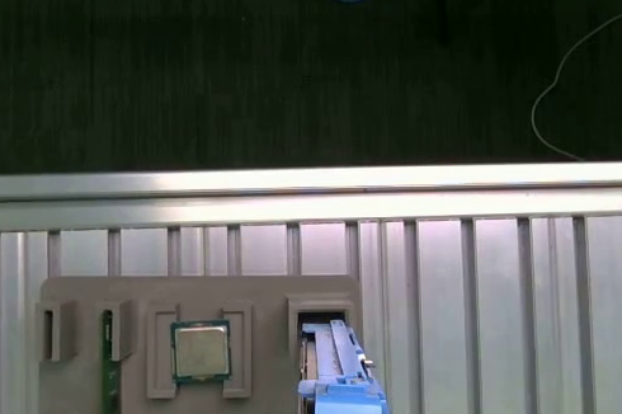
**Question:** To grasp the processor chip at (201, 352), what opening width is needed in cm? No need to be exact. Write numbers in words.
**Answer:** four centimetres

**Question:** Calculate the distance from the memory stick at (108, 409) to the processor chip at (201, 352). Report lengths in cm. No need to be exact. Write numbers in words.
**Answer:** six centimetres

